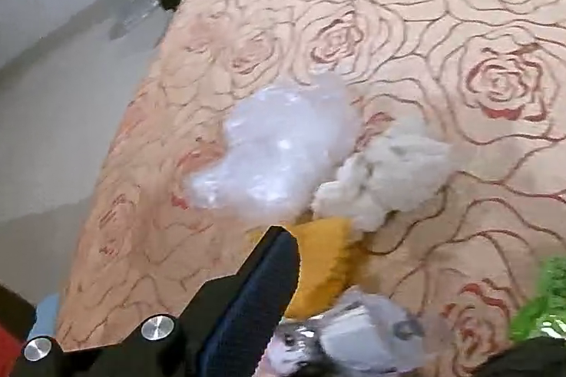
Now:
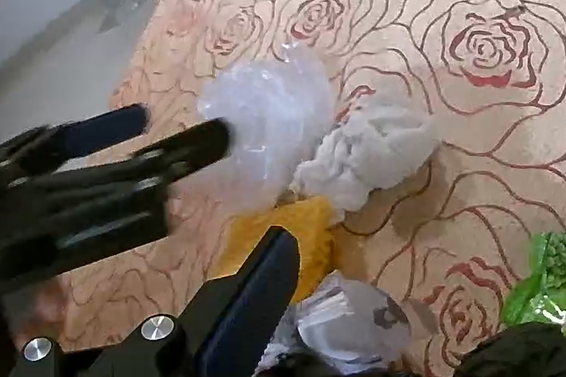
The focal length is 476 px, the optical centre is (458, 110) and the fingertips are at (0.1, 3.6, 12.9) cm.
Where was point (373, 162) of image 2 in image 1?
[392, 185]
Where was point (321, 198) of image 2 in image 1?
[341, 218]
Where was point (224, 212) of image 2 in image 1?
[243, 226]
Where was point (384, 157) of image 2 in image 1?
[403, 182]
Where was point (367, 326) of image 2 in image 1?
[386, 338]
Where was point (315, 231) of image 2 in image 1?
[335, 249]
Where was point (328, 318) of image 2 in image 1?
[349, 329]
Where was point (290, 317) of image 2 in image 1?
[310, 325]
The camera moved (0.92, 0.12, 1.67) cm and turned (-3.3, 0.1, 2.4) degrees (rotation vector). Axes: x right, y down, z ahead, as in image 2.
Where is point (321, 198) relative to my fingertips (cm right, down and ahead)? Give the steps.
Match in image 1: (341, 218)
Lens distortion: too large to triangulate
Depth by eye ≈ 23.9 cm
Right of the camera ≈ -7.2 cm
Down from the camera ≈ 4.6 cm
Offset = (right, down, depth) − fingertips = (-7.2, 4.6, 23.9) − (0.1, 3.6, 12.9) = (-7.3, 1.0, 11.0) cm
Is that point where the fingertips would close? no
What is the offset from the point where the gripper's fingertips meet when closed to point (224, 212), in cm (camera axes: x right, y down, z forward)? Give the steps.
Match in image 1: (243, 226)
Lens distortion: too large to triangulate
Depth by eye ≈ 28.4 cm
Right of the camera ≈ -15.6 cm
Down from the camera ≈ 6.8 cm
Offset = (right, down, depth) − fingertips = (-15.6, 6.8, 28.4) − (0.1, 3.6, 12.9) = (-15.7, 3.2, 15.5) cm
Is that point where the fingertips would close? no
